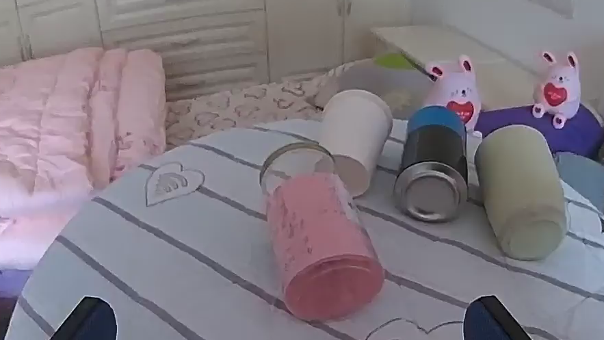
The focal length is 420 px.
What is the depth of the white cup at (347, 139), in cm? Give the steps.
Actual size ≈ 6.1 cm
Opposite edges: (320, 129), (381, 151)
Apparent size = √((381 − 320)² + (151 − 129)²) = 65 px
Distance = focal length × actual size / apparent size = 420 × 6.1 / 65 = 39.4 cm
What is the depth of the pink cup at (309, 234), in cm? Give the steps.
Actual size ≈ 6.0 cm
Opposite edges: (274, 250), (356, 214)
Apparent size = √((356 − 274)² + (250 − 214)²) = 90 px
Distance = focal length × actual size / apparent size = 420 × 6.0 / 90 = 28.0 cm
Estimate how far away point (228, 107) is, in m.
1.52
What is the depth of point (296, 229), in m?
0.28
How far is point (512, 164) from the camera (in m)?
0.32
